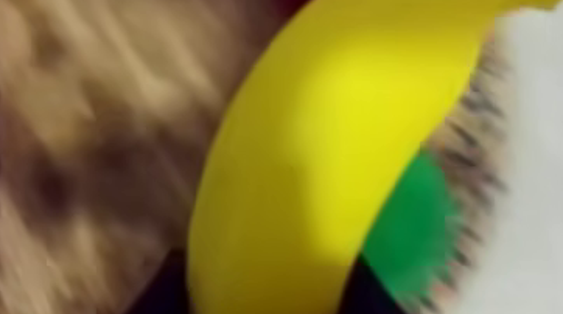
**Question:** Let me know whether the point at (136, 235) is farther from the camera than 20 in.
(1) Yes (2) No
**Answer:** (2) No

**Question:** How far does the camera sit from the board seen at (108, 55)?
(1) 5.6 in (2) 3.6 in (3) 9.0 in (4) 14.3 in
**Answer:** (3) 9.0 in

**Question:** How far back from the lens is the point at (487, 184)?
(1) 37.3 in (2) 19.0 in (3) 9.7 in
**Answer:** (3) 9.7 in

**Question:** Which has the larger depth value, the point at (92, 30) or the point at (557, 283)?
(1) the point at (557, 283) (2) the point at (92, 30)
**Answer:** (1) the point at (557, 283)

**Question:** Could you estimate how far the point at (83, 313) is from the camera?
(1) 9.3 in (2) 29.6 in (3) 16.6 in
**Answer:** (1) 9.3 in

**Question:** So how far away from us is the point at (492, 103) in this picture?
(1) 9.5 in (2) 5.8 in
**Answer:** (1) 9.5 in

